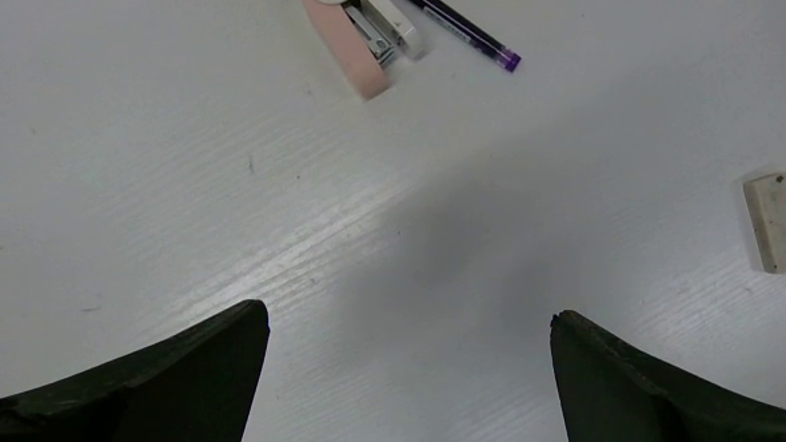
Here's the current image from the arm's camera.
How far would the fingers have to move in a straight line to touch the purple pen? It measures 18.9cm.
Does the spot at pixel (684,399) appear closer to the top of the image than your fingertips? Nope.
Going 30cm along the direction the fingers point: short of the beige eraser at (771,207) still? Nope
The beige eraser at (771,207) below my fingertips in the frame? Nope.
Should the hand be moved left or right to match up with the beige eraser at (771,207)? Right, as far as I can tell.
